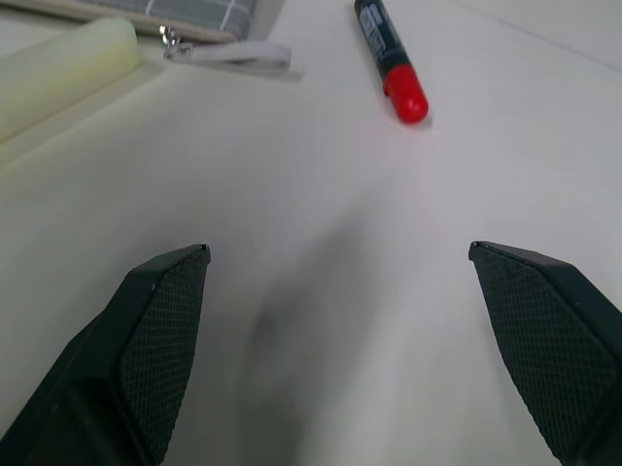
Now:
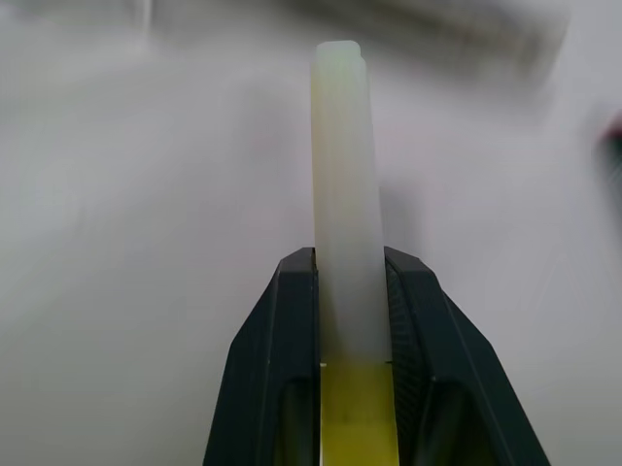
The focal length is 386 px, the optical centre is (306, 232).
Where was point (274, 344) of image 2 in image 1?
on the gripper
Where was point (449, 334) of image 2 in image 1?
on the gripper
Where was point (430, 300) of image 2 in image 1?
on the gripper
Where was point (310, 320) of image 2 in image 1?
on the gripper
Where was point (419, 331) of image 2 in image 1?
on the gripper
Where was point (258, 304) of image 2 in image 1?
on the gripper
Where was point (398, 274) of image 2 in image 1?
on the gripper
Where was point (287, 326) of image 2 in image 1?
on the gripper
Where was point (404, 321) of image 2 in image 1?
on the gripper
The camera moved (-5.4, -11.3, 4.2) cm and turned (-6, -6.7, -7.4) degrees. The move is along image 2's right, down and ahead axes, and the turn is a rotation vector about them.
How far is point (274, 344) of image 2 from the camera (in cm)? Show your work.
Same point in image 1: it moves with the camera, so can't triangulate
Depth ≈ 6.2 cm
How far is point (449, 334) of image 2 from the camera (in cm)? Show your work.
Same point in image 1: it moves with the camera, so can't triangulate
Depth ≈ 6.3 cm
